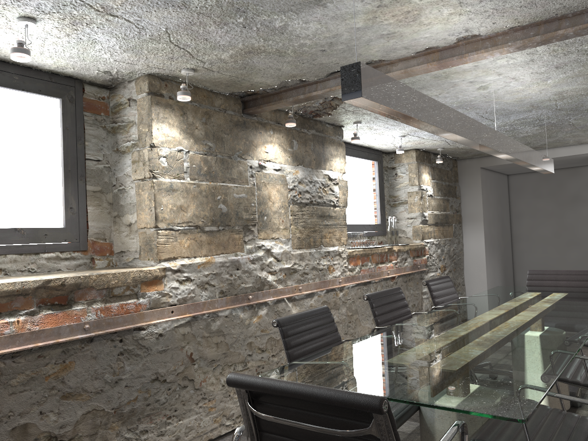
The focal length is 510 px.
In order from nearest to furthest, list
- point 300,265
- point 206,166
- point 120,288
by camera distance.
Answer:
point 120,288 < point 206,166 < point 300,265

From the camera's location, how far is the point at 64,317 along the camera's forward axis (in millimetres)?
2338

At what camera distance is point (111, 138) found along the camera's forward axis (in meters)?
3.01

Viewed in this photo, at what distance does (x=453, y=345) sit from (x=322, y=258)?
1981 mm

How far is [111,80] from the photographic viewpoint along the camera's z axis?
2985mm

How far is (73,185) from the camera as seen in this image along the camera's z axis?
2.81m

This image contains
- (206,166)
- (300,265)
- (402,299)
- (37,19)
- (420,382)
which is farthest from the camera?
(300,265)

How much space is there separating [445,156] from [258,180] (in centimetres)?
374

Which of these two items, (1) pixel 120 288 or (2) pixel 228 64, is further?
(2) pixel 228 64

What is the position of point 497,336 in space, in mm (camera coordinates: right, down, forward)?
(932, 530, 2331)

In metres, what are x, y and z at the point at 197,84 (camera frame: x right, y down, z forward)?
(-0.58, -0.82, 3.06)

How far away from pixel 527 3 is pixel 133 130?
2091mm

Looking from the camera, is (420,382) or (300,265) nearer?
(420,382)

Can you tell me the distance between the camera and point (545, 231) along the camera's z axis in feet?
24.5

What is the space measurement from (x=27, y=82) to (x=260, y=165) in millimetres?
1490

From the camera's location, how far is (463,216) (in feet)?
22.4

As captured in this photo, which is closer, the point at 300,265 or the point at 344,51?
the point at 344,51

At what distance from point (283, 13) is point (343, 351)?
1.46 metres

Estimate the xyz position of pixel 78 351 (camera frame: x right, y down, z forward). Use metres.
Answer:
(-1.01, 0.61, 2.39)

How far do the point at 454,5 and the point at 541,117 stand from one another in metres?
2.71

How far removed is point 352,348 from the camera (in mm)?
2204

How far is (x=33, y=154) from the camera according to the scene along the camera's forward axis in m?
2.68

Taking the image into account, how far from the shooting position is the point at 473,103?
384cm
